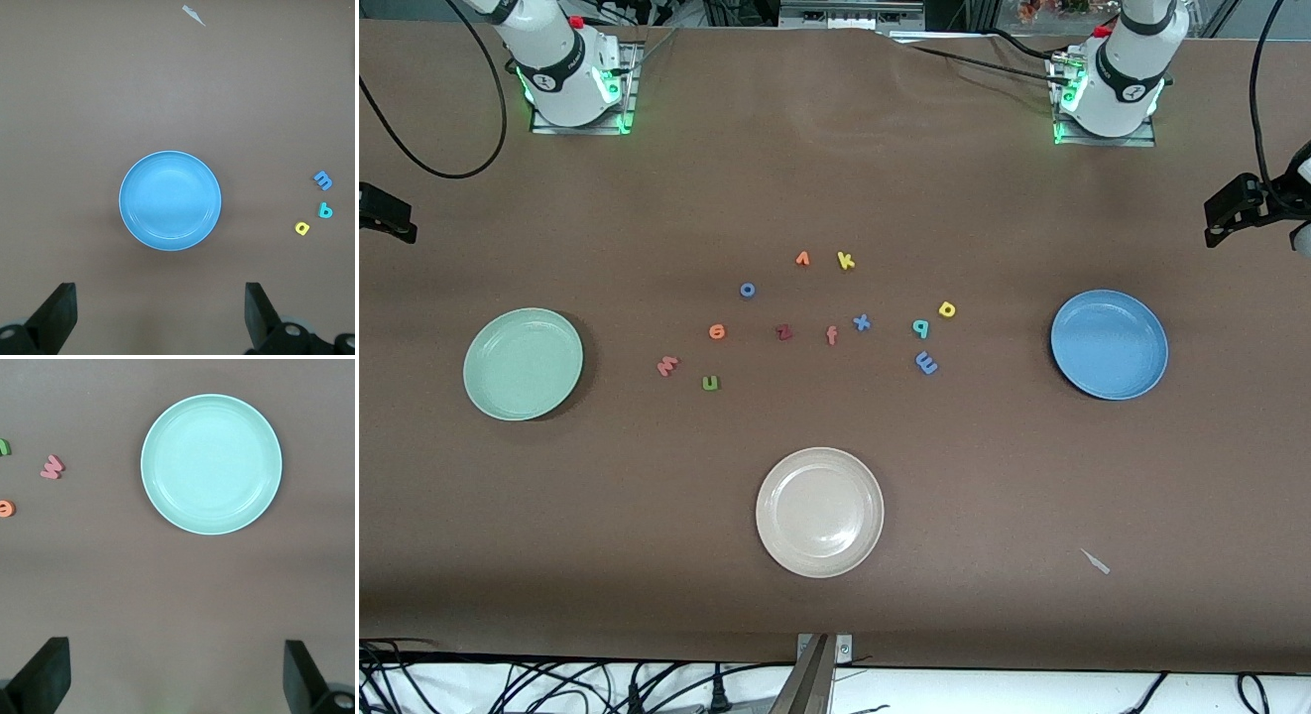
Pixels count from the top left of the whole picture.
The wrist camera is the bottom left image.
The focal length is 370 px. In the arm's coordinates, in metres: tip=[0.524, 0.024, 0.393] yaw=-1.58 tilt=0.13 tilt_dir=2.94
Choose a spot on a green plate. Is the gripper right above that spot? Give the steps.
Green plate: pixel (211, 465)
Where the gripper would land: (200, 492)
Gap right in the picture ≈ 0.018 m
Gap up in the picture ≈ 0.041 m
Picture right, in the arm's axes = (cos(yaw), sin(yaw)) = (cos(-1.58), sin(-1.58)) = (-0.009, -1.000)
Picture up, in the arm's axes = (-sin(yaw), cos(yaw)) = (1.000, -0.009)
Move = gap right × picture right + gap up × picture up = 0.018 × (-0.009, -1.000) + 0.041 × (1.000, -0.009) = (0.041, -0.018) m
New position = tip + move = (0.524, 0.024) + (0.041, -0.018) = (0.565, 0.006) m
Length of the move = √(0.041² + (-0.018)²) = 0.045 m
Lined up (within 0.02 m)? 0.045 ≥ 0.02, so no
